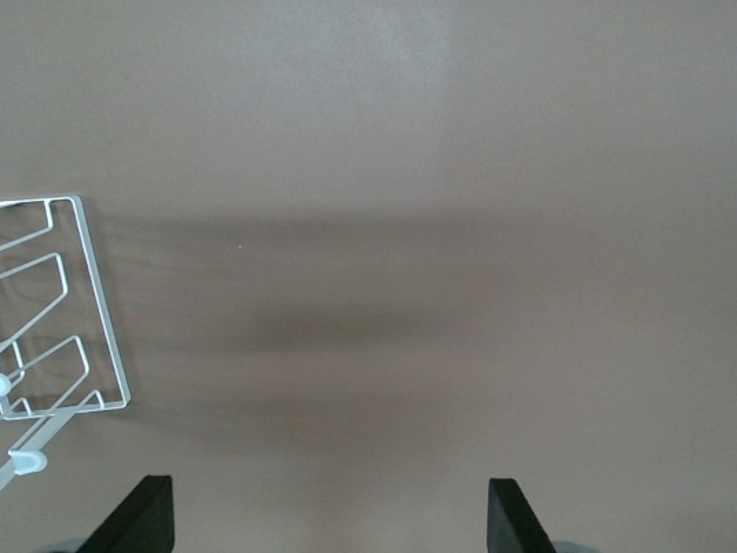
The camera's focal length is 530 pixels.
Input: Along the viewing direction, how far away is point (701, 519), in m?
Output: About 0.646 meters.
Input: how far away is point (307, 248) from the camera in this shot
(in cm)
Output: Roughly 53.7 centimeters.
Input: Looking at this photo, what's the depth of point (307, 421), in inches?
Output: Somewhere near 23.3 inches.
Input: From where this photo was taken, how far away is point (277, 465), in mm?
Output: Depth: 607 millimeters.
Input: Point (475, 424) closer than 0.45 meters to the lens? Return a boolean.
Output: False
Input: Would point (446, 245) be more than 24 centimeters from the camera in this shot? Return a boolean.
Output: True
